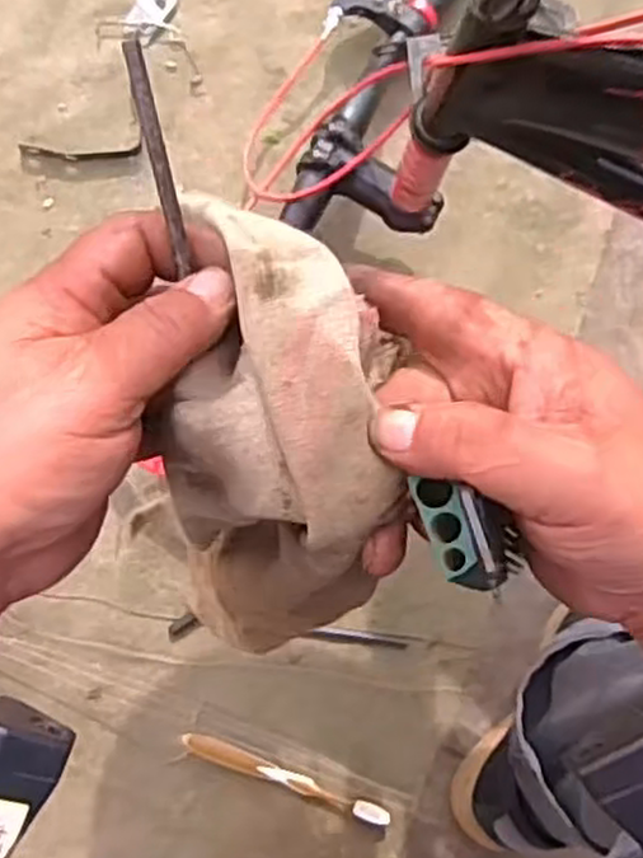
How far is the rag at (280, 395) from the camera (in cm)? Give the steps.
Endpoints: (220, 198), (257, 653)
True span ≈ 14.7 cm
Apparent span = √((257 − 220)² + (653 − 198)²) = 457 px
Focal length ≈ 910 px
Distance = focal length × true span / apparent span = 910 × 14.7 / 457 = 29.3 cm
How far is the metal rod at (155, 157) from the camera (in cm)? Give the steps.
Endpoints: (127, 35), (186, 276)
True span ≈ 7.7 cm
Apparent span = √((186 − 127)² + (276 − 35)²) = 248 px
Distance = focal length × true span / apparent span = 910 × 7.7 / 248 = 28.3 cm
